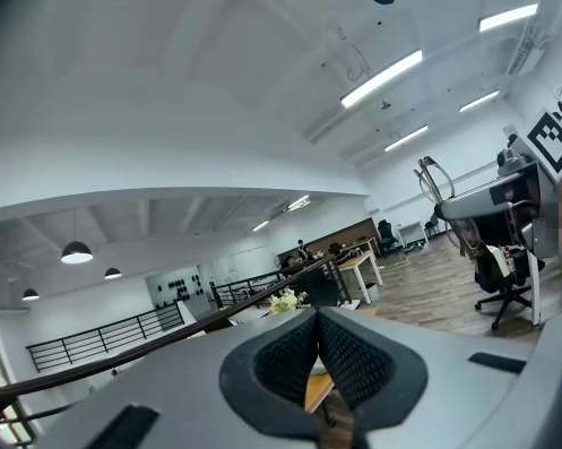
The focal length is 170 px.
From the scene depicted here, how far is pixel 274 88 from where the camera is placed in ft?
7.70

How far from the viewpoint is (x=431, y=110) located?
3.08m

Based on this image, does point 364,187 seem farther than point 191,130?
Yes

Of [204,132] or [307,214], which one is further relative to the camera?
[307,214]

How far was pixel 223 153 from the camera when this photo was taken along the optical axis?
203.4 cm

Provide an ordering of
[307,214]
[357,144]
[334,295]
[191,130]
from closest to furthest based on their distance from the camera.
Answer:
[334,295] → [191,130] → [357,144] → [307,214]

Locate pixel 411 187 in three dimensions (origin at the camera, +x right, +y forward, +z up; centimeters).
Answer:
(423.6, 458.1, 128.3)

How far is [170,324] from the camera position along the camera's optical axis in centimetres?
576.7

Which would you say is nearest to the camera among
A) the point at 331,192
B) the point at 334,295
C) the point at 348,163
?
the point at 334,295

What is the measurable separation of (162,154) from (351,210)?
5.63m

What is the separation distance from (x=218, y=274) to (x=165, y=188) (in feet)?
19.39

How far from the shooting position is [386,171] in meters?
5.02

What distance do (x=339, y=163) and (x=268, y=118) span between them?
251.4cm

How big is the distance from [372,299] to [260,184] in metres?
2.59

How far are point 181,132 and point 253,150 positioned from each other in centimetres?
100.1

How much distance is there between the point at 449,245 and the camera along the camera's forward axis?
3017 mm

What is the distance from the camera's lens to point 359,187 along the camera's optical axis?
4.92 meters

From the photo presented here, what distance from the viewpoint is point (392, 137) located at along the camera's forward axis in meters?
3.93

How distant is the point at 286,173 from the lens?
8.876 feet

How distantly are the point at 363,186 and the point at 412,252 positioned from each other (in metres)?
2.72

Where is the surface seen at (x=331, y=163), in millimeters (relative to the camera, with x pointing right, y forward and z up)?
(1279, 4149, 1599)

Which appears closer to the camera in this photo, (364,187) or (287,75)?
(287,75)

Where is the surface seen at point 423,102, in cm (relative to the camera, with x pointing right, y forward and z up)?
(343.8, 285.4, 319.1)
